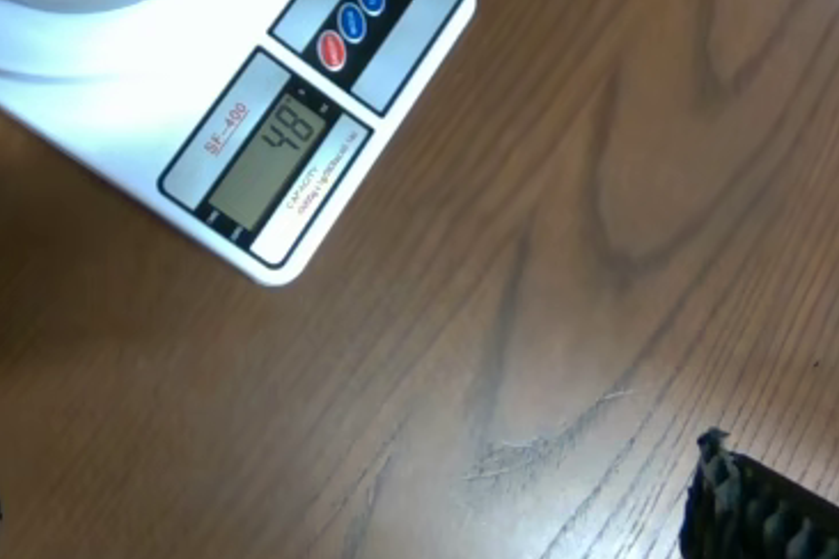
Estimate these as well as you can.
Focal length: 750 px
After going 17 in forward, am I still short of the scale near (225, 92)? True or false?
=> False.
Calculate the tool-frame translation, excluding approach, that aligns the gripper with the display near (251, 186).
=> Left 1.4 in, then down 1.4 in.
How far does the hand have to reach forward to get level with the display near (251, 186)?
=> Around 7.3 in.
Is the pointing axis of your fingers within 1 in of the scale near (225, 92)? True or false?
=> False.
